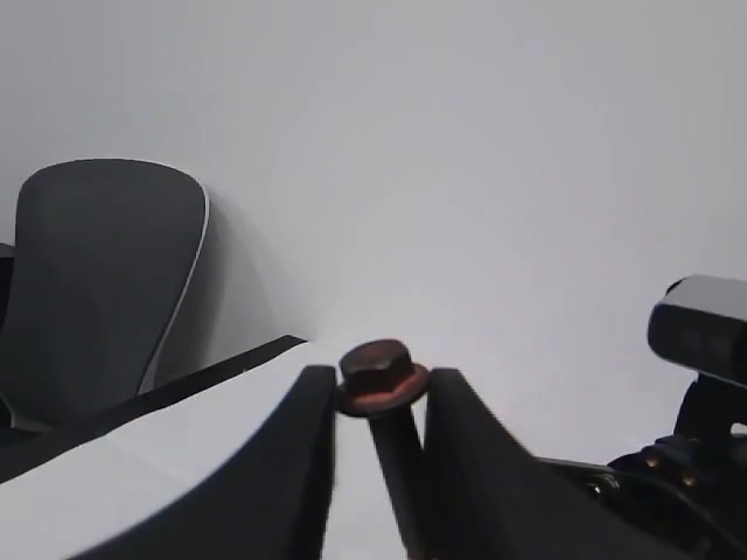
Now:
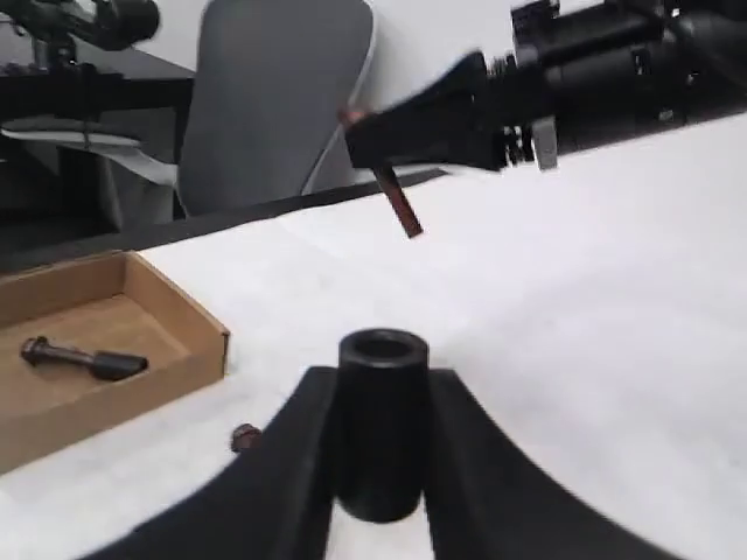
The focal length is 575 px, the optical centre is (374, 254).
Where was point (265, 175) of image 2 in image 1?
[99, 365]
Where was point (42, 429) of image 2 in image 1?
out of view
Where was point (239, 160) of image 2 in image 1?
[69, 350]
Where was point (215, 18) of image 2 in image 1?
[36, 202]
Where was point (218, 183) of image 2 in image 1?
[45, 377]
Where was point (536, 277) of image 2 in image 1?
hidden
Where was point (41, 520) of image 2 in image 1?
out of view
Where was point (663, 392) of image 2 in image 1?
out of view
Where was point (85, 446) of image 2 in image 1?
out of view
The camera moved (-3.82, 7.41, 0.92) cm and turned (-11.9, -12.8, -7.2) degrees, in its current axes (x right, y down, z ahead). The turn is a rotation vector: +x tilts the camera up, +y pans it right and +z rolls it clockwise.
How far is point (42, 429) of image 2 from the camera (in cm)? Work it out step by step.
In image 1: out of view, so can't triangulate
Depth by eye ≈ 32.6 cm
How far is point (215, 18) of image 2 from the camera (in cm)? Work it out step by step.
In image 1: (36, 202)
Lens distortion: small
Without the rotation = (36, 202) rotated by (11.9, 12.8, 7.2) degrees = (196, 56)
Shift in y = 56 − 18 = 38 px
Pixels from centre = 56 − 254 = -198 px
Depth = (focal length × move down − pixels from centre × move ahead) ÷ shift = (575 × 7.41 − (-198) × 0.92) ÷ 38 = (4260.75 − (-182.16)) ÷ 38 = 4442.91 ÷ 38 = 116.9 cm
